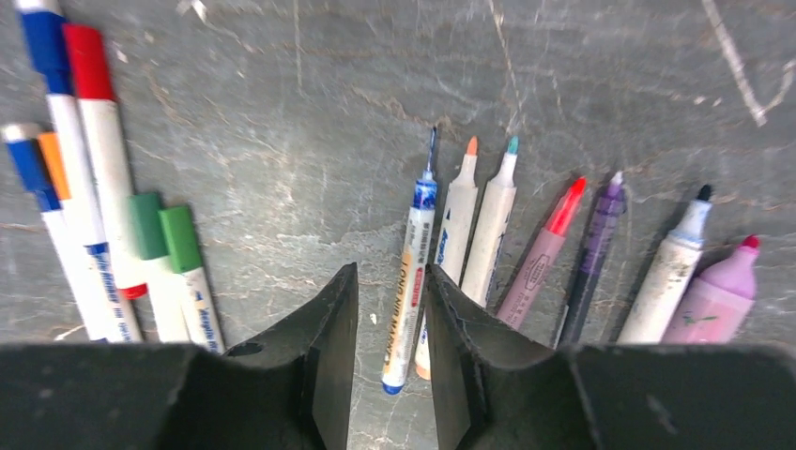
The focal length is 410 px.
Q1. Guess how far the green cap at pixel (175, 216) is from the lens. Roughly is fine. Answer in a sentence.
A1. The distance between the lens and the green cap at pixel (175, 216) is 19 centimeters.

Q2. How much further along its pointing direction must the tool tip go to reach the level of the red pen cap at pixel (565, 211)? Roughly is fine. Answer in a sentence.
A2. The along-axis distance from the fingertips to the red pen cap at pixel (565, 211) works out to 3 centimeters.

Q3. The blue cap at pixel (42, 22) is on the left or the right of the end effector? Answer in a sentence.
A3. For alignment with the blue cap at pixel (42, 22), the direction of travel is left.

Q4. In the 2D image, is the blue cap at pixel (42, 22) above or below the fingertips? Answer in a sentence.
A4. In the 2D image, the blue cap at pixel (42, 22) is above the fingertips.

